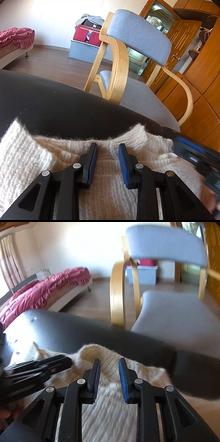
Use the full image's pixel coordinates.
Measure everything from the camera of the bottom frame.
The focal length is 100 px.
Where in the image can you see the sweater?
[110,416]

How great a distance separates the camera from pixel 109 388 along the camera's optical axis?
106mm

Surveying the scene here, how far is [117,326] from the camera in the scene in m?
0.263

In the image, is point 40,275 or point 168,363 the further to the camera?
point 40,275

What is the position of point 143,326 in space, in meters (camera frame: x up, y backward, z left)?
(0.017, -0.317, -0.105)

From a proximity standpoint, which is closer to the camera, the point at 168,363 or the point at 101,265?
the point at 168,363

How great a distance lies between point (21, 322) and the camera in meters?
0.407

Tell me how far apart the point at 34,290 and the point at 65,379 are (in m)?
1.449

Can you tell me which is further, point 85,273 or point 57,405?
point 85,273

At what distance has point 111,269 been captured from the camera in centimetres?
210.4

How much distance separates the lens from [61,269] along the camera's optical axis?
2.536 m

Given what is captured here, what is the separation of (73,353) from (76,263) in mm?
2917

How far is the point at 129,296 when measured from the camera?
1.459 m

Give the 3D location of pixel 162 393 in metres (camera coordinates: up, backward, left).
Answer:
(-0.047, -0.062, -0.041)

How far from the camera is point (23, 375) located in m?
0.071

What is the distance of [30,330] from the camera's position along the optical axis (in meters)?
0.306

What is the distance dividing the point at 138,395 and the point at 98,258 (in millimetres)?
2626

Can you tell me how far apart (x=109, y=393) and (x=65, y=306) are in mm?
1790
